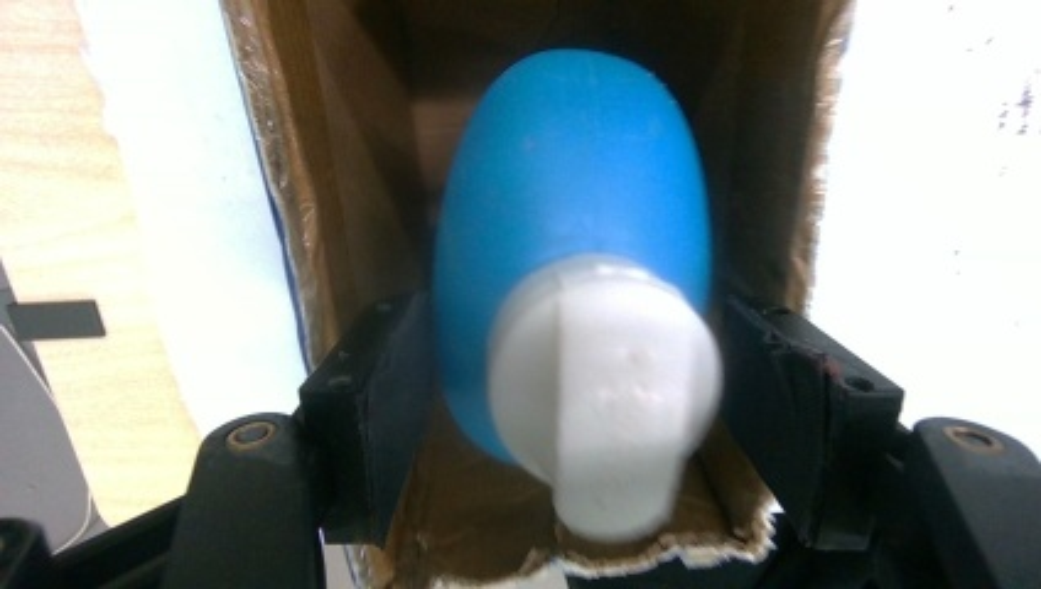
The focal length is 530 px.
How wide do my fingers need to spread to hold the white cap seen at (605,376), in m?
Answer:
0.025 m
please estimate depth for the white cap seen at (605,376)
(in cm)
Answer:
5.7 cm
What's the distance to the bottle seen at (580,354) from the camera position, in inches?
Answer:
2.3 in
